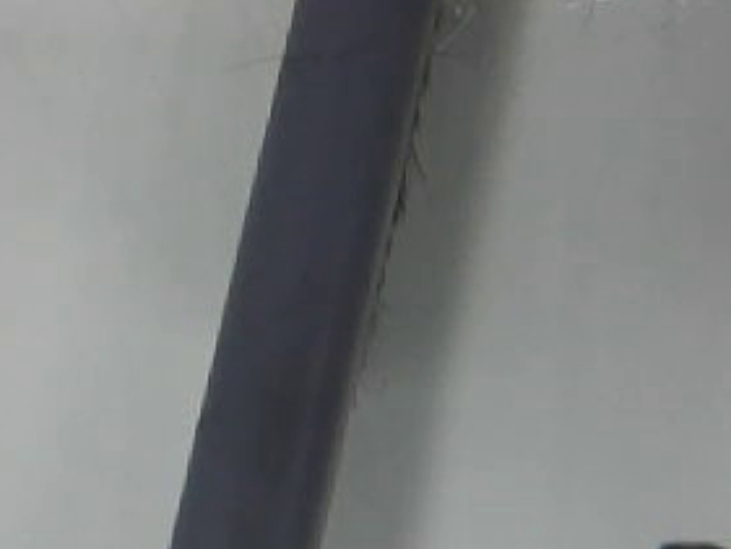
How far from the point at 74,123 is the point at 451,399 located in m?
0.130

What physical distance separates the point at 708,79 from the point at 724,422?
9.2 centimetres

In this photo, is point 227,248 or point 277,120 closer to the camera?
point 277,120

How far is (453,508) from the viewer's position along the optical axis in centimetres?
35.7

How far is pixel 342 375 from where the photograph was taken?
24.4 centimetres

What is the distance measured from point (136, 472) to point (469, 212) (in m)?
0.117

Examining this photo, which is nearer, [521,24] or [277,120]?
[277,120]

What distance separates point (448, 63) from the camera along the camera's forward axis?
36.1 cm

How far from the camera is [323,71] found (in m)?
0.250

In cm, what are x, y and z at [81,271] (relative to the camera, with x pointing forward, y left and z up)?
(35.9, 7.9, 0.1)

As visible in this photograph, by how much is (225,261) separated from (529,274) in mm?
83

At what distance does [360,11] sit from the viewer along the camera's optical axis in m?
0.252

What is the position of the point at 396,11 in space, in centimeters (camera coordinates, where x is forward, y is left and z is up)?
(25.3, -0.6, 5.0)

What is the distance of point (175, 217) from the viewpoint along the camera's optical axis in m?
0.360

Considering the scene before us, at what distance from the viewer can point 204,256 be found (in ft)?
1.179

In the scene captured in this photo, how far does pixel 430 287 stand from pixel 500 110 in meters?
0.052

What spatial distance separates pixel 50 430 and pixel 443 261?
119 mm

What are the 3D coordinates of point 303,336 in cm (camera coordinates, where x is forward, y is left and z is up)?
(24.0, 1.2, -1.2)

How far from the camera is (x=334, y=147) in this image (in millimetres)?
246

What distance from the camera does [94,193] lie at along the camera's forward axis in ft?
1.182

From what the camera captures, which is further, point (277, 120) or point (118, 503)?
point (118, 503)
